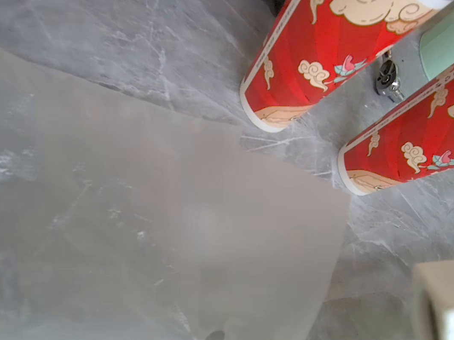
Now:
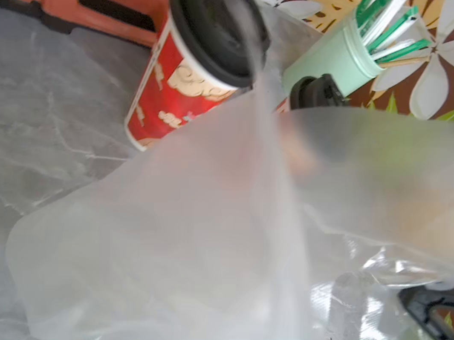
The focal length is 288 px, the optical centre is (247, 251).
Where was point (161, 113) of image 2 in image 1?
[303, 64]
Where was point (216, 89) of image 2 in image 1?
[414, 7]
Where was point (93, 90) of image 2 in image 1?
[208, 50]
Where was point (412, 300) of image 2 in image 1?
moved
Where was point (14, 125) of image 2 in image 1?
[121, 87]
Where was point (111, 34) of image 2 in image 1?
out of view
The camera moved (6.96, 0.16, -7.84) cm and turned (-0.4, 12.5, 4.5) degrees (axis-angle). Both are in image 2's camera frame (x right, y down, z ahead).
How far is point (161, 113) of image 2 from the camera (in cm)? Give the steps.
Match in image 1: (303, 64)
Lens distortion: small, but non-square pixels can throw off triangulation
Depth ≈ 28.4 cm
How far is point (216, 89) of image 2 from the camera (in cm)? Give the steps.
Match in image 1: (414, 7)
Lens distortion: small, but non-square pixels can throw off triangulation
Depth ≈ 24.2 cm
